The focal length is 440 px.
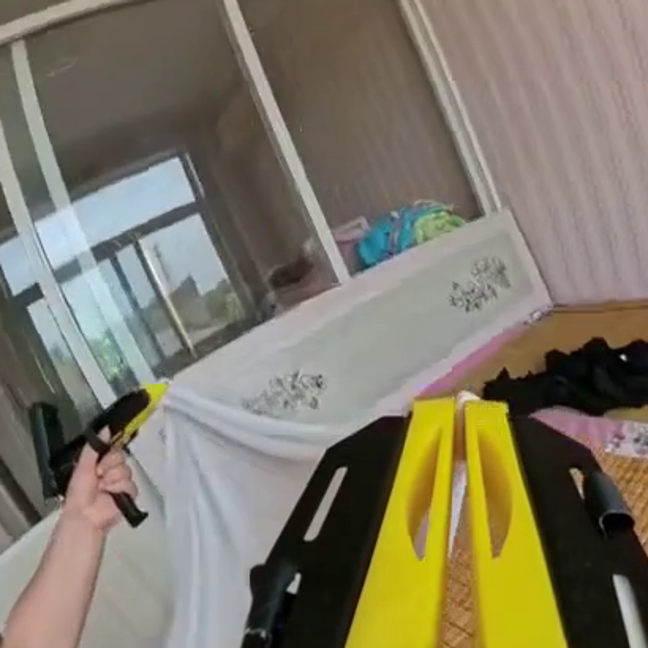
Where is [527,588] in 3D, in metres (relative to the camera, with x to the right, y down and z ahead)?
(0.031, 0.042, 0.057)

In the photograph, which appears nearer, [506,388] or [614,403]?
[614,403]

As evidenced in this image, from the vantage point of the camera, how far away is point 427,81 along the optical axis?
2118mm

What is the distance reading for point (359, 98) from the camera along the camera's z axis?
251.5 centimetres

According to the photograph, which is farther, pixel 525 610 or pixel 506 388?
pixel 506 388

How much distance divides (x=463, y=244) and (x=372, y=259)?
1.408 feet

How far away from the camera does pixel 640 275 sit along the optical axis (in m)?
1.625

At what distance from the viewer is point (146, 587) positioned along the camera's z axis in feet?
4.574

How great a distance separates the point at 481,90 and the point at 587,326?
1254 mm

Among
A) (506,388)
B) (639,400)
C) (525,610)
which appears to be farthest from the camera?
(506,388)

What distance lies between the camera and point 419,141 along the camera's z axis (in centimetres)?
231.4

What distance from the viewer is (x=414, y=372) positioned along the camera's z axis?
1.742m

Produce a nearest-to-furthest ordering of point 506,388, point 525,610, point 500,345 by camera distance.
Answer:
point 525,610, point 506,388, point 500,345

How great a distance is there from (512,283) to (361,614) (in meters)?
2.176

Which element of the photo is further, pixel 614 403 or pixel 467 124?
pixel 467 124

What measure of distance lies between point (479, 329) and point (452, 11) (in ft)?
5.244

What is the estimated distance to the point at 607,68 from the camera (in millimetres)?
1409

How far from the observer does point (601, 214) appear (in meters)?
1.691

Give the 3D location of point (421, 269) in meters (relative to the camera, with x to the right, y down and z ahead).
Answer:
(0.398, -0.234, 1.842)

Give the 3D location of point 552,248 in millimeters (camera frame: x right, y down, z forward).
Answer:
(1088, -401, 1973)

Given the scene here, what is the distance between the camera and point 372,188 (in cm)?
274.1

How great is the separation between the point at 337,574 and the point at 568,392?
136.1 centimetres
